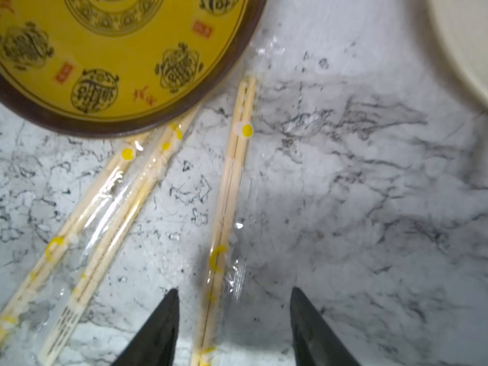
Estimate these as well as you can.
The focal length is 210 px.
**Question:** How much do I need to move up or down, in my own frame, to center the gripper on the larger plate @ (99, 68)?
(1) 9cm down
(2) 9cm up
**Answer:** 2

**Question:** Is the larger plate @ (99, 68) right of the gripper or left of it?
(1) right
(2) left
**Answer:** 2

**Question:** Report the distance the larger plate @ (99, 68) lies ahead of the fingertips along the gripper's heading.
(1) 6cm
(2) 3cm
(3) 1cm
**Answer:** 1

